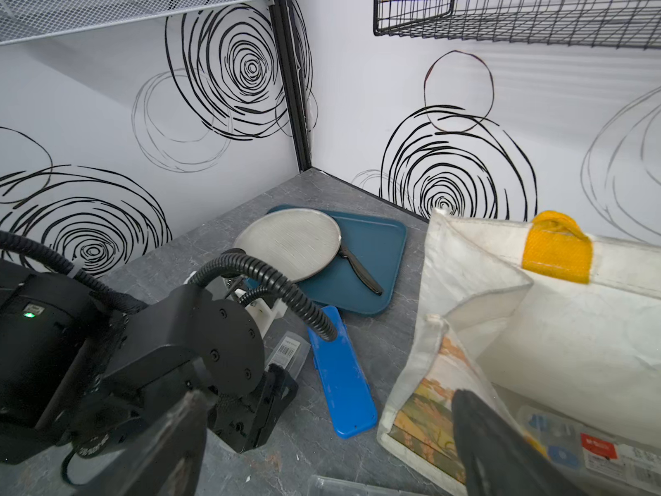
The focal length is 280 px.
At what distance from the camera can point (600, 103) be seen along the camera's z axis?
33.1 centimetres

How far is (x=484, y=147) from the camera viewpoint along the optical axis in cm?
45.5

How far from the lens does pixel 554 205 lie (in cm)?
41.3

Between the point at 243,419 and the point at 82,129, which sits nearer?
the point at 243,419

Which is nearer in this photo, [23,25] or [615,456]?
[615,456]

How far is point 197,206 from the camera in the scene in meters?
0.677

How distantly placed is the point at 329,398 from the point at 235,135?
0.593m

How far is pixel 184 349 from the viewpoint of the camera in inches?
5.50

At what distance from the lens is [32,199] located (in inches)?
18.99

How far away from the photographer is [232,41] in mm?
590

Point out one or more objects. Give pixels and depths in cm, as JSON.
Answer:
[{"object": "blue case", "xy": [345, 377], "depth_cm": 33.6}, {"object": "canvas bag", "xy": [586, 343], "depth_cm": 20.4}, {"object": "yellow handle", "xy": [555, 246], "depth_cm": 19.8}]

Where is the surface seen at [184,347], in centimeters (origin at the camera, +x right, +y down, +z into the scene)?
(-7.3, 4.6, 13.9)

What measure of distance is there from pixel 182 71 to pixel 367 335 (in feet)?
1.927

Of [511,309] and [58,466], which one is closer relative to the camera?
[511,309]

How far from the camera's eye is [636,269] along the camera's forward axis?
180mm

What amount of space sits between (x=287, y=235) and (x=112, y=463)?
1.610 feet

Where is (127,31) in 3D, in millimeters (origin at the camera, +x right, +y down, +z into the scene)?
(-353, -352, 479)

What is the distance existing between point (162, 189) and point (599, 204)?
777 mm
